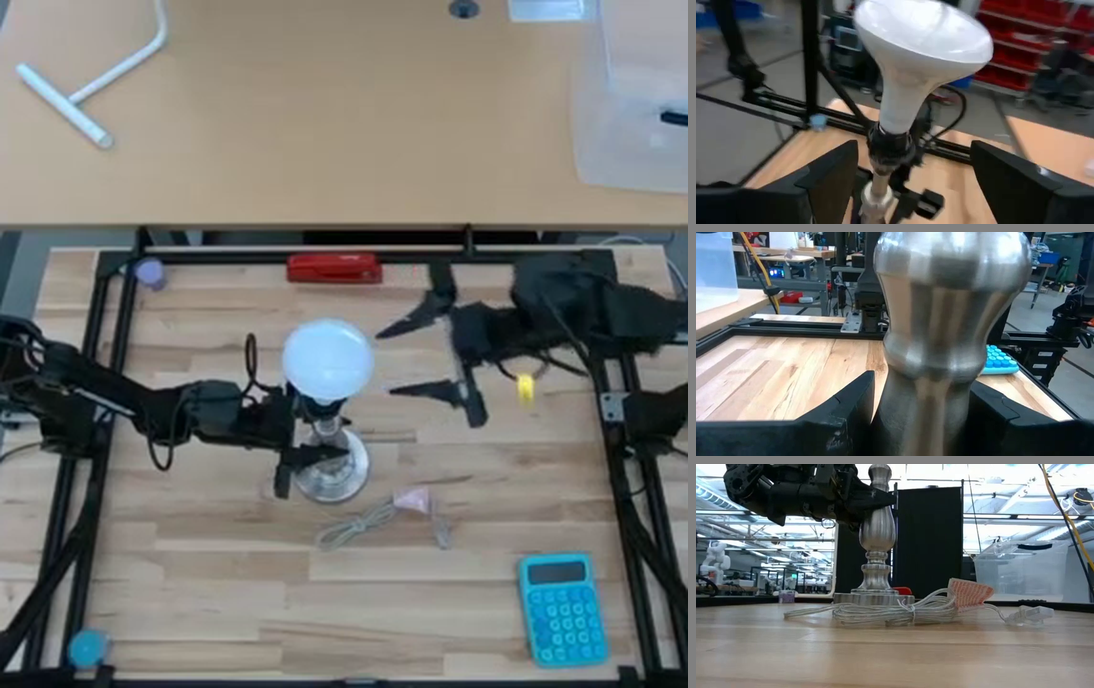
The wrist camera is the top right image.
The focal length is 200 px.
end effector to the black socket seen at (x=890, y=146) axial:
7 centimeters
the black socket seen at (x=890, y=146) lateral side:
left
